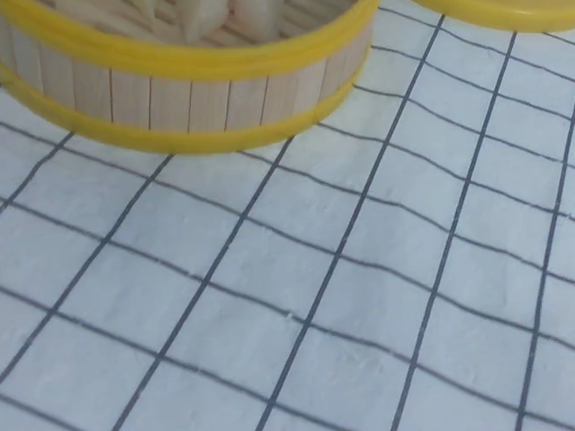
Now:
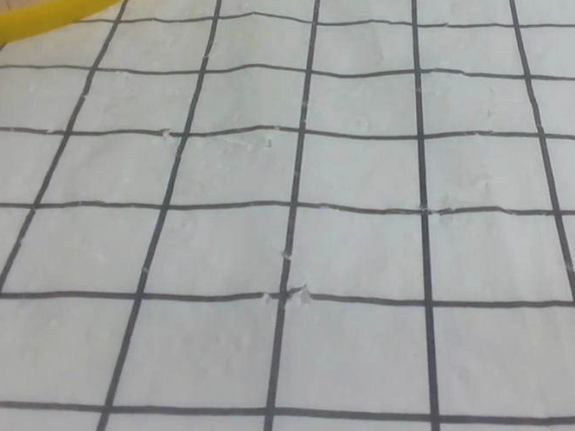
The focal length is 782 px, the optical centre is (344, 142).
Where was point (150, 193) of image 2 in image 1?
[262, 382]
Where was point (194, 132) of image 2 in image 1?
[315, 323]
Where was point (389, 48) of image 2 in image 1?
[514, 292]
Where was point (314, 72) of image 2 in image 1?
[438, 295]
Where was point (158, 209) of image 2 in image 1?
[265, 403]
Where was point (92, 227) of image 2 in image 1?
[203, 403]
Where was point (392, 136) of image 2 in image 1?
[495, 400]
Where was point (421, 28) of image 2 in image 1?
[550, 277]
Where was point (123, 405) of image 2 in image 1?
out of view
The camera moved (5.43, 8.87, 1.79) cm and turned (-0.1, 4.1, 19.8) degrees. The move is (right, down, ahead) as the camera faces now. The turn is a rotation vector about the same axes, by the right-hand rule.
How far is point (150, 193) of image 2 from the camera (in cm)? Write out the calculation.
In image 1: (262, 382)
Lens distortion: small
With the camera's turn undone = (262, 382) rotated by (0.1, -4.1, -19.8) degrees = (293, 405)
Parallax in y = 405 - 193 = 212 px
Pixels from centre = 405 - 142 = 263 px
Depth = (focal length × move down - pixels from centre × move ahead) / parallax = (782 × 8.87 - 263 × 1.79) / 212 = (6936.34 - 470.77) / 212 = 6465.57 / 212 = 30.5 cm
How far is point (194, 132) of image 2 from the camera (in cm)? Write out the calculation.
In image 1: (315, 323)
Lens distortion: small
With the camera's turn undone = (315, 323) rotated by (0.1, -4.1, -19.8) degrees = (323, 331)
Parallax in y = 331 - 132 = 199 px
Pixels from centre = 331 - 142 = 189 px
Depth = (focal length × move down - pixels from centre × move ahead) / parallax = (782 × 8.87 - 189 × 1.79) / 199 = (6936.34 - 338.31) / 199 = 6598.03 / 199 = 33.2 cm
